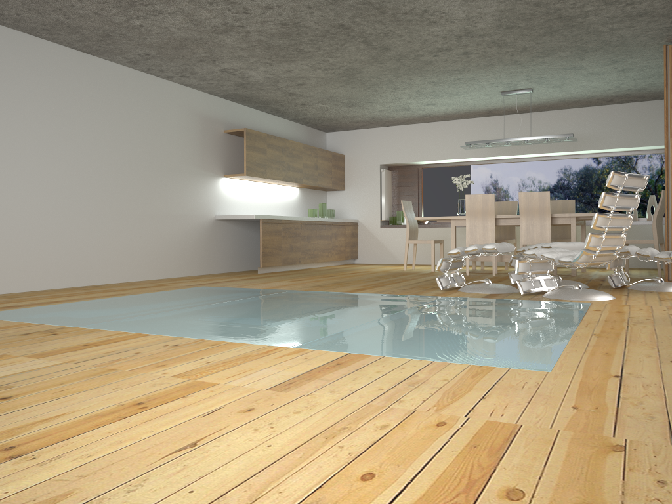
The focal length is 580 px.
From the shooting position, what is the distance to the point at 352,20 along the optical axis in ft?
17.2

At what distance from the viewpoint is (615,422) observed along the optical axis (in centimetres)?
156

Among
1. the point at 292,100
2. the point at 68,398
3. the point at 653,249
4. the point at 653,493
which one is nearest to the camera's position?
the point at 653,493

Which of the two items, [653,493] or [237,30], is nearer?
[653,493]

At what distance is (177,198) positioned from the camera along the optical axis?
7340mm

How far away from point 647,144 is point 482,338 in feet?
23.2

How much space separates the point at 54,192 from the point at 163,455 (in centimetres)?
512

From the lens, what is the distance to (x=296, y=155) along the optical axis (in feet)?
30.2

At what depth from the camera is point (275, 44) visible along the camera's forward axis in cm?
590

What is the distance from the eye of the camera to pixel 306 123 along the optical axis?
10040mm

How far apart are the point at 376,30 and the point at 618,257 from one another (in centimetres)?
313

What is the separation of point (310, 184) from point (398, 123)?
190cm

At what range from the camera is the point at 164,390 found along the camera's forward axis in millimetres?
1924

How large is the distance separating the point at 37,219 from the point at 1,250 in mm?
458

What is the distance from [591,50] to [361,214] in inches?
205

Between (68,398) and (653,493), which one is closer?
(653,493)

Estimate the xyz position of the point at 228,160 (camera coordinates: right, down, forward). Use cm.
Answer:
(-153, -105, 828)

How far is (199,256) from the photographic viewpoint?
303 inches

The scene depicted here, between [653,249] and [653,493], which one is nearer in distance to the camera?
[653,493]

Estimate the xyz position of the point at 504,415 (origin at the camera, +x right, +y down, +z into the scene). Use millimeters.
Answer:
(476, 509, 1639)

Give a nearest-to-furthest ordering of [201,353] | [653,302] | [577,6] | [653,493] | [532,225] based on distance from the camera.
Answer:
[653,493] → [201,353] → [653,302] → [577,6] → [532,225]

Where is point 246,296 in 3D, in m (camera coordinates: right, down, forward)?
(-0.75, 0.52, 4.89)

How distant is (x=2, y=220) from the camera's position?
208 inches
